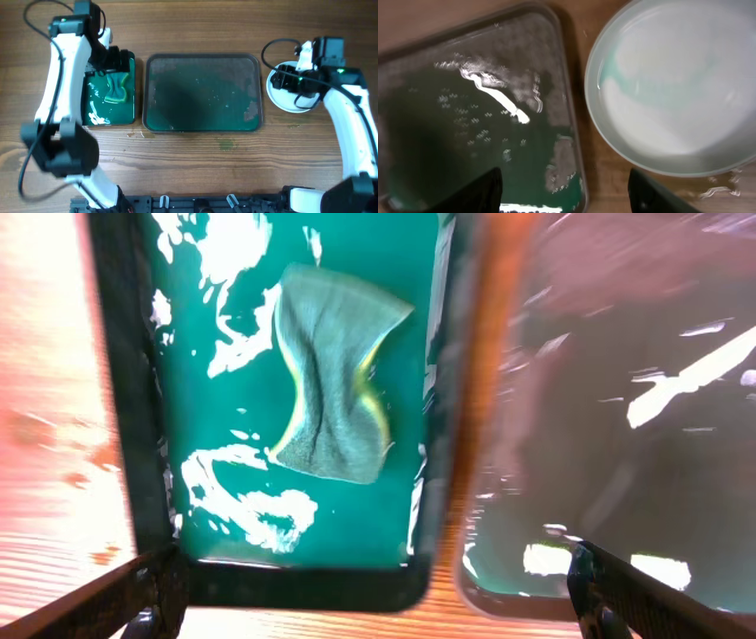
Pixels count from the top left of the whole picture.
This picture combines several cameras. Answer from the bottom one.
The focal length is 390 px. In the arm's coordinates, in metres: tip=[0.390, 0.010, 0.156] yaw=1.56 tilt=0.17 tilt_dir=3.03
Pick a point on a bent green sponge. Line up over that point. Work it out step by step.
Bent green sponge: at (336, 373)
Where the gripper would land: (374, 418)
Gap right in the picture ~ -0.021 m
Gap up in the picture ~ 0.027 m
Picture right, in the arm's axes = (cos(yaw), sin(yaw)) = (cos(1.56), sin(1.56)) = (0.011, 1.000)
Picture up, in the arm's axes = (-sin(yaw), cos(yaw)) = (-1.000, 0.011)
Move = gap right * picture right + gap up * picture up = -0.021 * (0.011, 1.000) + 0.027 * (-1.000, 0.011) = (-0.027, -0.021) m
New position = tip + move = (0.390, 0.010) + (-0.027, -0.021) = (0.363, -0.011) m
Length of the move = sqrt((-0.027)**2 + (-0.021)**2) = 0.034 m
Lined up before moving (within 0.02 m)? 0.034 >= 0.02, so no
